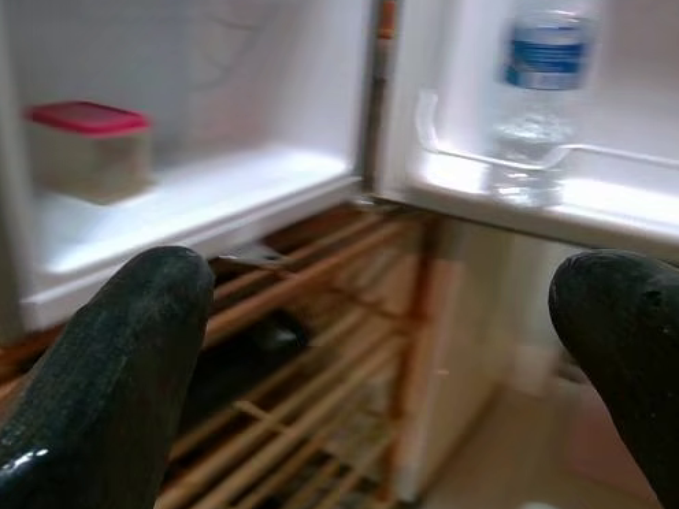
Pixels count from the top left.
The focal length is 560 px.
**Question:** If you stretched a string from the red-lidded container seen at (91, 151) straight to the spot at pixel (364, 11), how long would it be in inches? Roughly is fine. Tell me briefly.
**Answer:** Just about 12 inches.

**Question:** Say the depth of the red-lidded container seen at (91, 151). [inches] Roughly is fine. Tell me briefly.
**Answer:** Around 18 inches.

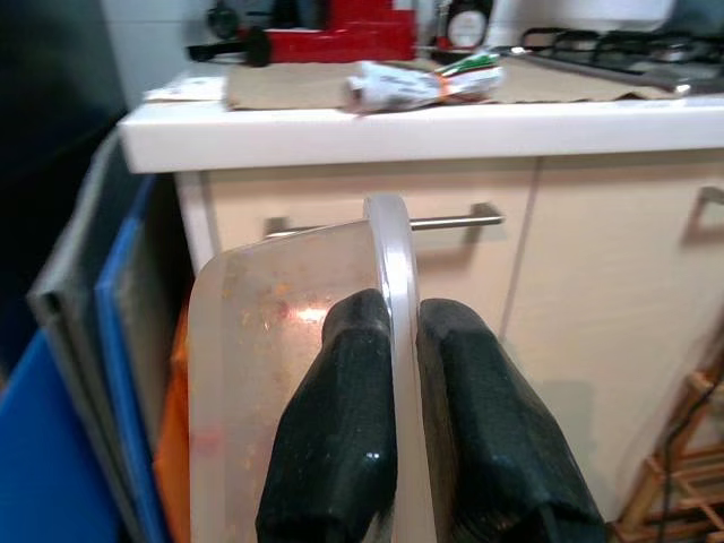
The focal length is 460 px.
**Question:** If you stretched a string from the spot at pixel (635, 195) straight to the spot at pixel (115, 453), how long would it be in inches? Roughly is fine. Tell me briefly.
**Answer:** Just about 21 inches.

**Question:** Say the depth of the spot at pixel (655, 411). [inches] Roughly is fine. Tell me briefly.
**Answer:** Around 26 inches.

